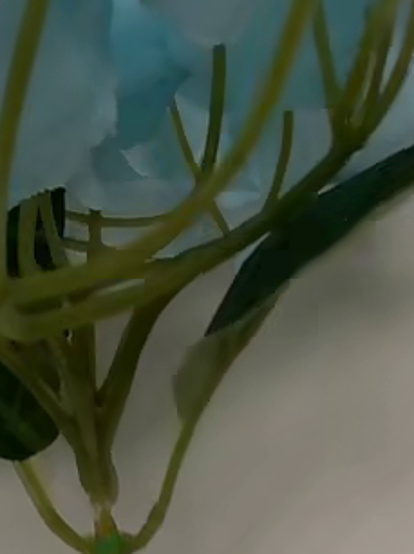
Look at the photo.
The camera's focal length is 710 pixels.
**If I'm looking through this camera, how far away is pixel 395,410? Report lengths in cm. Leave out the unit.**
17.0

**How far is pixel 100,464 located from pixel 208,513? Report lengths in cm. Leave out the unit.**
2.8

**Between pixel 100,464 and pixel 400,384, what's closest to the camera?**
pixel 100,464

**Which is more close to camera, pixel 387,227 or pixel 111,212?**
pixel 111,212

**Where along the depth axis is pixel 208,513, counting from the camera? Report lengths in cm. Leave out the unit.**
15.2

**does pixel 112,362 exceed 7 centimeters in distance from the camera
Reply YES or NO.**
YES

